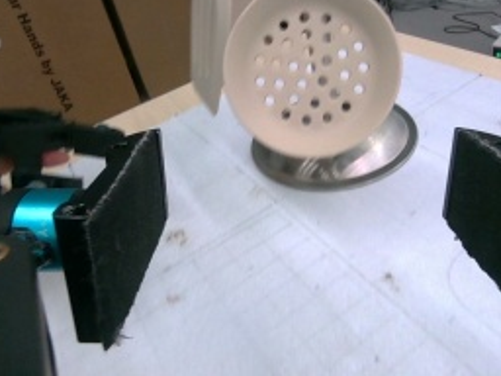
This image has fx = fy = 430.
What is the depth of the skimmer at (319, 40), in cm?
25.1
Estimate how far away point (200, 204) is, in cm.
34.8
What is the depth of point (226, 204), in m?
0.342
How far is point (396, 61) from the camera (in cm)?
24.0
